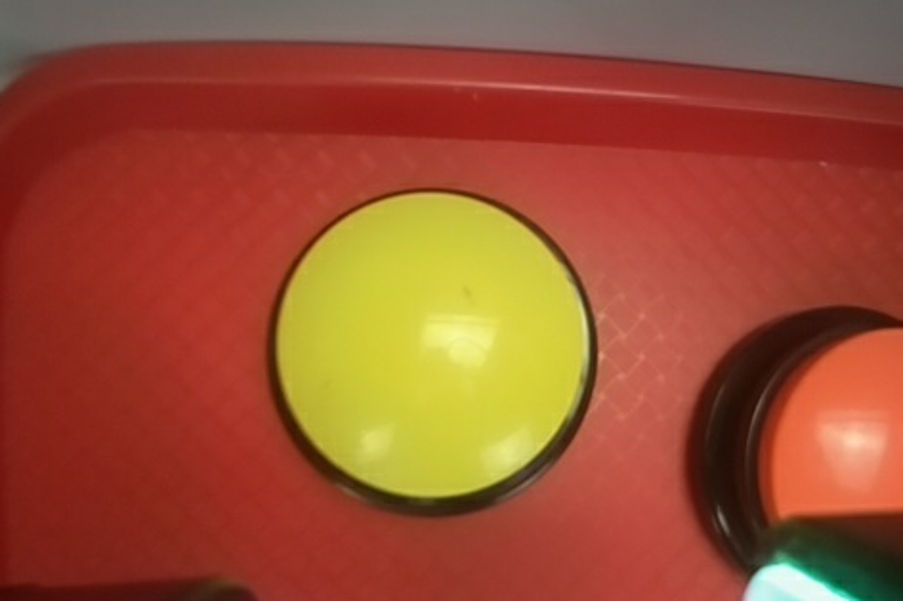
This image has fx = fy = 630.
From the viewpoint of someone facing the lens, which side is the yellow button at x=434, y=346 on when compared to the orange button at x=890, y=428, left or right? right
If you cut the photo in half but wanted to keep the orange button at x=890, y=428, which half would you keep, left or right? right
